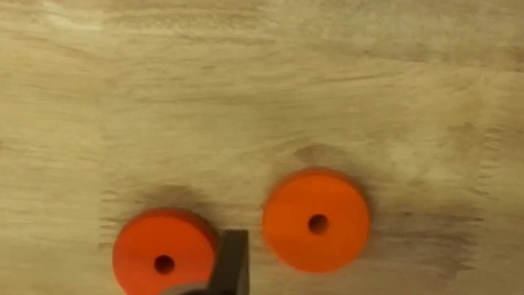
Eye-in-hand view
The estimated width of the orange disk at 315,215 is 3.6 centimetres.
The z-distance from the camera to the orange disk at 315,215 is 18.5 centimetres.
